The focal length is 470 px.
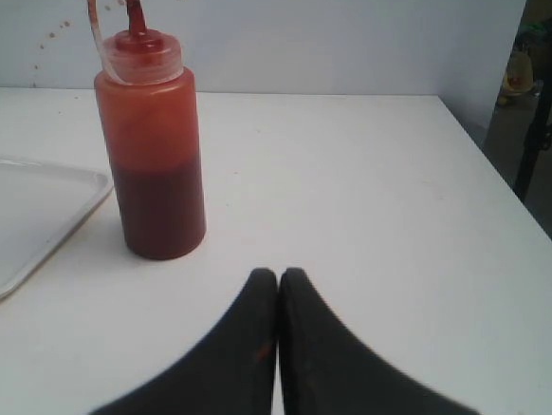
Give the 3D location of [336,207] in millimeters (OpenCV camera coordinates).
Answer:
(58, 0, 453)

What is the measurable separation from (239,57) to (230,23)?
4.8cm

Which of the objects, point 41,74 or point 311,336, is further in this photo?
point 41,74

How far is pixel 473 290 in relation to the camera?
0.37 m

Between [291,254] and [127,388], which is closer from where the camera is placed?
[127,388]

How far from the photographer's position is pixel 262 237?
412 millimetres

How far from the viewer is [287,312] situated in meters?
0.09

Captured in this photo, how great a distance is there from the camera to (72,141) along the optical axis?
0.55 m

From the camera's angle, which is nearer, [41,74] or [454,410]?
[454,410]

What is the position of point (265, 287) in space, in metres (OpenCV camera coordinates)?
(-0.002, 0.018, 0.104)

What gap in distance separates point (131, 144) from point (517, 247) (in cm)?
33.2

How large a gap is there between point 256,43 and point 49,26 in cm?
28.1

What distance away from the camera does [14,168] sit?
0.49 meters

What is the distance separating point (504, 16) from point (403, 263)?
16.41 inches

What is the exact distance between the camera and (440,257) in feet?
1.31

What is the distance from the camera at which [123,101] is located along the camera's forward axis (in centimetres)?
29.9

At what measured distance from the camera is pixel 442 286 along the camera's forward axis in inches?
14.58

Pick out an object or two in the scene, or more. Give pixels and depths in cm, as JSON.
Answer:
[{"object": "dark stand", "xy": [542, 110], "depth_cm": 74.1}, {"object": "bottle", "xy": [152, 143], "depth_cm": 32.1}]
